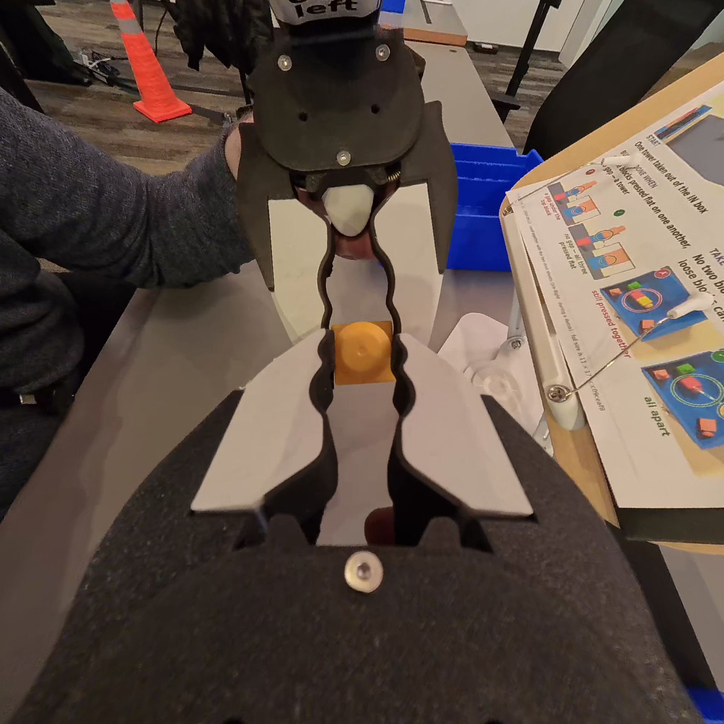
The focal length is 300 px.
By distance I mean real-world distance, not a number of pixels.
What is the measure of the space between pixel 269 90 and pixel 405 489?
162mm

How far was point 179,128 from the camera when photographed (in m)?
2.168

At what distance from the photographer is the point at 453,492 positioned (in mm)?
65

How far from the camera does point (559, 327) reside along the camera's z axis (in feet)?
0.669

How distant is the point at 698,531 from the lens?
133mm

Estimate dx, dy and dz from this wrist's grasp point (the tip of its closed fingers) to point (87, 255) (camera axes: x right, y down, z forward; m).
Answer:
(-0.281, -0.098, 0.167)

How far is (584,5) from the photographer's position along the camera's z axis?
11.283 feet

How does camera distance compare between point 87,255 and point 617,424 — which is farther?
point 87,255

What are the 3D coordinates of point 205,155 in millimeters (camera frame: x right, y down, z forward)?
(-139, -184, 271)

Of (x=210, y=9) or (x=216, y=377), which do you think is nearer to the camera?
(x=216, y=377)

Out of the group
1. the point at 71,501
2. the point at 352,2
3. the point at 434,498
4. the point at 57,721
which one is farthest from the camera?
the point at 71,501

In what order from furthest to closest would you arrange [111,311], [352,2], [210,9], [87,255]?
[210,9] → [111,311] → [87,255] → [352,2]

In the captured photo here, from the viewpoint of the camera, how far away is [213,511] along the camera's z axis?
0.061 m

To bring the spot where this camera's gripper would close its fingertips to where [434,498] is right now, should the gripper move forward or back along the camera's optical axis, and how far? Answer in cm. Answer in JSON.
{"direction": "back", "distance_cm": 7.7}

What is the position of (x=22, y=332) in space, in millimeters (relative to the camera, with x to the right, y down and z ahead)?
(-309, -27, 277)

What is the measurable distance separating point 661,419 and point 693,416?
0.012m

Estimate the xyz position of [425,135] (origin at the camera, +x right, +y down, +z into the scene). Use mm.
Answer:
(28, -100, 133)

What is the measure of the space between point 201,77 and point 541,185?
3.704 metres

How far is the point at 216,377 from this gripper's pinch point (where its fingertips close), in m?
0.281

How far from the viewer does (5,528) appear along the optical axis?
26.5 centimetres

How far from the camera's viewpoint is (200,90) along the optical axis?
2.538m

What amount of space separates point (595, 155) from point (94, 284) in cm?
62.9

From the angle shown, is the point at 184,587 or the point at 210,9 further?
the point at 210,9

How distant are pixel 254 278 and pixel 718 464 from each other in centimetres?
47.8

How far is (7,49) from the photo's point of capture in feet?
7.206

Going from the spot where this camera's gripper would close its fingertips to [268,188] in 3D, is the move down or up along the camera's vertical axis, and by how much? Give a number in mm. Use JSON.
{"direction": "up", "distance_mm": 67}

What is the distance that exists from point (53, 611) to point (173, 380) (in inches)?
8.28
